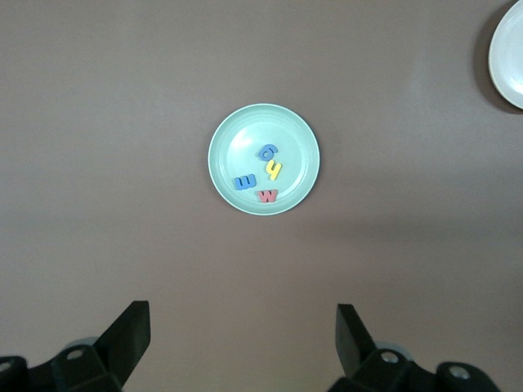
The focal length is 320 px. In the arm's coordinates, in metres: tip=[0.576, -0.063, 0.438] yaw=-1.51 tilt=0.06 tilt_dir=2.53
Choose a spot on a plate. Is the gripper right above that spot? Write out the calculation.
Plate: pixel (264, 151)
Spot straight below the gripper: (267, 201)
Gap right in the image ≈ -0.005 m
Gap up in the image ≈ 0.092 m
Image right, in the arm's axes = (cos(yaw), sin(yaw)) = (cos(-1.51), sin(-1.51)) = (0.061, -0.998)
Image up, in the arm's axes = (-sin(yaw), cos(yaw)) = (0.998, 0.061)
Move = gap right × image right + gap up × image up = -0.005 × (0.061, -0.998) + 0.092 × (0.998, 0.061) = (0.092, 0.011) m
Target = tip + move = (0.576, -0.063) + (0.092, 0.011) = (0.668, -0.052) m
Length of the move = √(0.092² + 0.011²) = 0.093 m
Lined up (within 0.02 m)? 0.093 ≥ 0.02, so no
